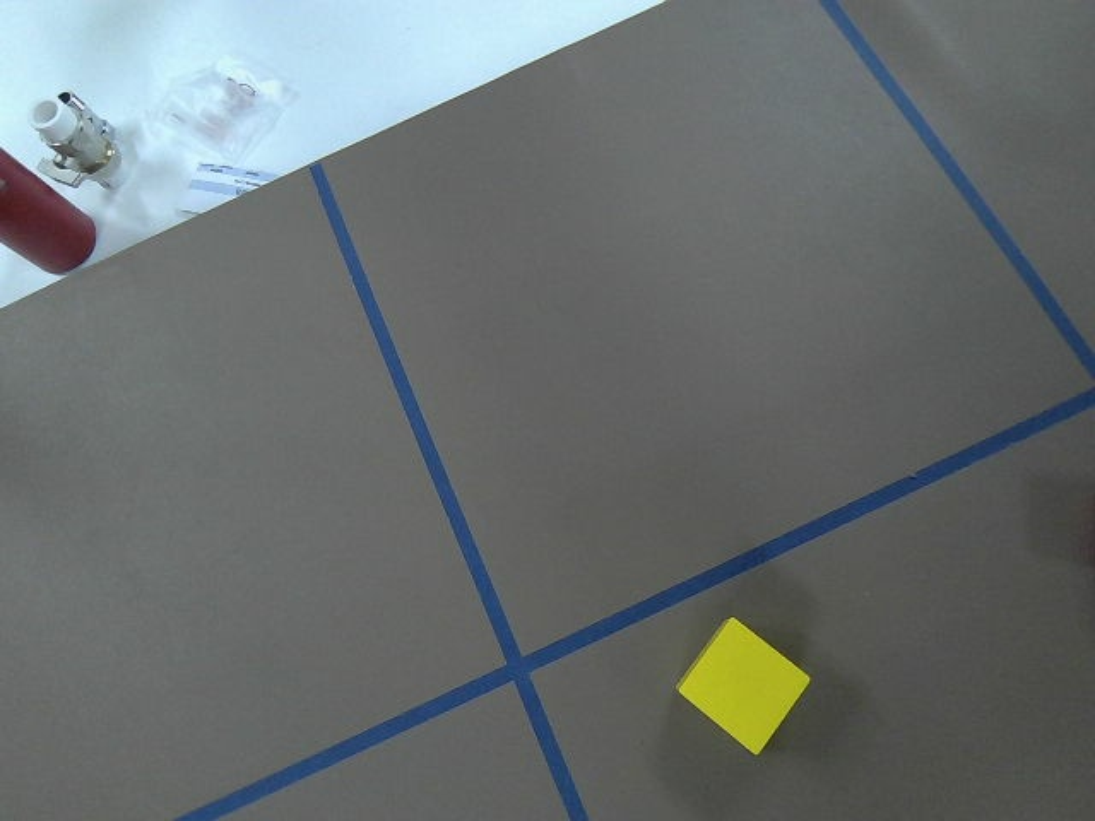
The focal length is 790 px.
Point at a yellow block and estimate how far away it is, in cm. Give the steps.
Pixel: (743, 685)
Endpoints: (715, 721), (772, 648)
Size in the image = √((772 - 715)² + (721 - 648)²) = 93 px
Real size ≈ 4.9 cm
Depth = focal length · real size / size in the image = 790 · 4.9 / 93 = 41.6 cm
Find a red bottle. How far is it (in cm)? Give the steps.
Pixel: (43, 226)
Endpoints: (11, 245), (54, 190)
Size in the image = √((54 - 11)² + (245 - 190)²) = 70 px
Real size ≈ 6.0 cm
Depth = focal length · real size / size in the image = 790 · 6.0 / 70 = 67.7 cm
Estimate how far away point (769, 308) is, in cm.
52.9
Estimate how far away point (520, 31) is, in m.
0.735
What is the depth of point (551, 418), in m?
0.526
